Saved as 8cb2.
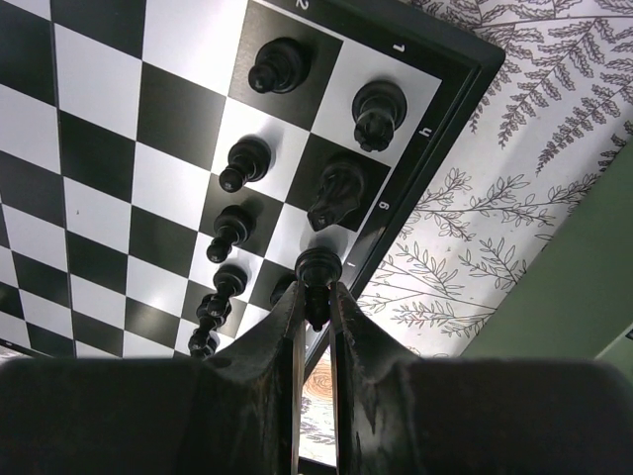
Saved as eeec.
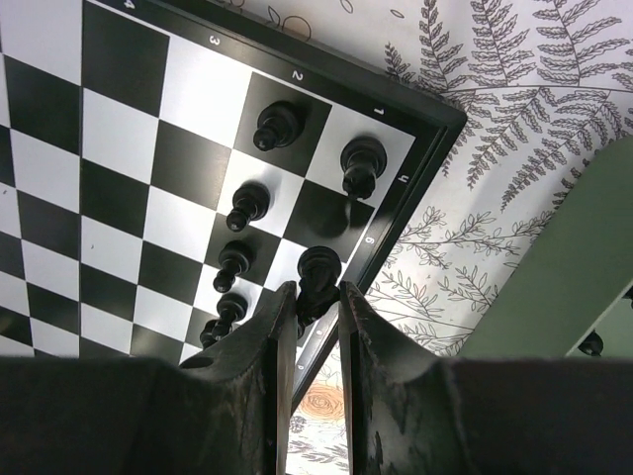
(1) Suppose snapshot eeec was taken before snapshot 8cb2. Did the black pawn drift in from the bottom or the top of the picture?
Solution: the bottom
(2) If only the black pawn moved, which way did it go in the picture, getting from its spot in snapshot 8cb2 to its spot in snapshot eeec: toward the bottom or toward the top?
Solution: toward the bottom
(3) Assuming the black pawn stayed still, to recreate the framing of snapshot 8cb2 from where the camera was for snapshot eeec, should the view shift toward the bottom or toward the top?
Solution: toward the bottom
